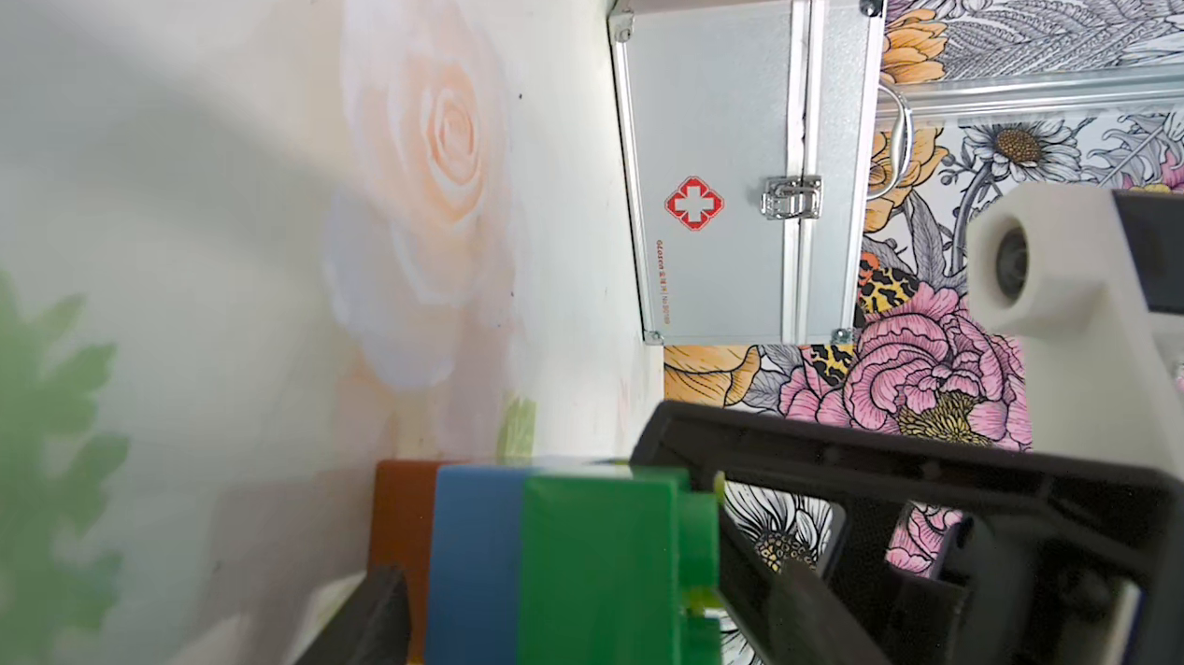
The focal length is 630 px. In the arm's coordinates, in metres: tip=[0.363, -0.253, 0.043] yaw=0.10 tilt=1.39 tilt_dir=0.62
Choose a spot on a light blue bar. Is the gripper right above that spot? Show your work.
Light blue bar: pixel (476, 592)
Where the gripper would land: (596, 601)
Error right in the image ≈ -0.015 m
Error up in the image ≈ 0.007 m
Image right, in the arm's axes = (cos(yaw), sin(yaw)) = (cos(0.10), sin(0.10)) = (0.995, 0.100)
Image up, in the arm's axes = (-sin(yaw), cos(yaw)) = (-0.100, 0.995)
Move = error right · image right + error up · image up = -0.015 · (0.995, 0.100) + 0.007 · (-0.100, 0.995) = (-0.016, 0.005) m
Target = tip + move = (0.363, -0.253) + (-0.016, 0.005) = (0.347, -0.248) m
Length of the move = √((-0.016)² + 0.005²) = 0.017 m
Lined up (within 0.02 m)? 0.017 < 0.02, so yes
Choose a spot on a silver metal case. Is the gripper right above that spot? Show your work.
Silver metal case: pixel (738, 148)
Where the gripper would land: (596, 601)
Error right in the image ≈ 0.329 m
Error up in the image ≈ 0.124 m
Image right, in the arm's axes = (cos(yaw), sin(yaw)) = (cos(0.10), sin(0.10)) = (0.995, 0.100)
Image up, in the arm's axes = (-sin(yaw), cos(yaw)) = (-0.100, 0.995)
Move = error right · image right + error up · image up = 0.329 · (0.995, 0.100) + 0.124 · (-0.100, 0.995) = (0.315, 0.156) m
Target = tip + move = (0.363, -0.253) + (0.315, 0.156) = (0.678, -0.097) m
Length of the move = √(0.315² + 0.156²) = 0.352 m
Lined up (within 0.02 m)? 0.352 ≥ 0.02, so no
